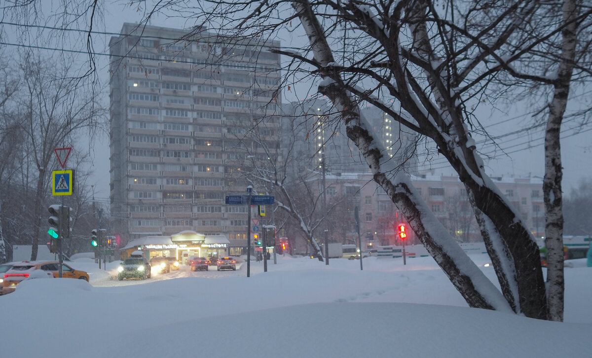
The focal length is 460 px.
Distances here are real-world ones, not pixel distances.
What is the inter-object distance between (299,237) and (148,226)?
85.7ft

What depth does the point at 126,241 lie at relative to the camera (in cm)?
7694

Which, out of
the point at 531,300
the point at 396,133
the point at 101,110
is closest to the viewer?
the point at 531,300

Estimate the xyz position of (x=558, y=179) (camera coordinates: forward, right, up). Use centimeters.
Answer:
(588, 336, -1)

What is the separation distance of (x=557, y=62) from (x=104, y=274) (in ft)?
107

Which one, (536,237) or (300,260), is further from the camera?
(536,237)

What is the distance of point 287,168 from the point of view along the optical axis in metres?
58.1

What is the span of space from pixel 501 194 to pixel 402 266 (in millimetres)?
22648

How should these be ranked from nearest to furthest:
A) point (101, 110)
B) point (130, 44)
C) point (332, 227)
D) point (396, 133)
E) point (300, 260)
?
point (130, 44) < point (396, 133) < point (101, 110) < point (300, 260) < point (332, 227)

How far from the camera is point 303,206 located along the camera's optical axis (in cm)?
4497

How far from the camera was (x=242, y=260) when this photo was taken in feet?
204

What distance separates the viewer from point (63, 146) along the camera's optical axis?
7707 millimetres

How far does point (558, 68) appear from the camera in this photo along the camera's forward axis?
5930mm

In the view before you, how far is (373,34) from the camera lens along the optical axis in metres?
5.76

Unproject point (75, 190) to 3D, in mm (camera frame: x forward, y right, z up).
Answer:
(37219, -17922, -961)

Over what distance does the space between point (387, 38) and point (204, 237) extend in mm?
65139

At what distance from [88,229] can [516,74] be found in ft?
219

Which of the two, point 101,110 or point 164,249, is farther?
point 164,249

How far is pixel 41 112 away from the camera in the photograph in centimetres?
2881

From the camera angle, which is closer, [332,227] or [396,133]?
[396,133]

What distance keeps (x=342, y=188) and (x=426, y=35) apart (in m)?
51.2

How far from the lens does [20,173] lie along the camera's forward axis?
41.2m

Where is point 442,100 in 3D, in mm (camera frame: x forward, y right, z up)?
(6609, 2109, 1138)
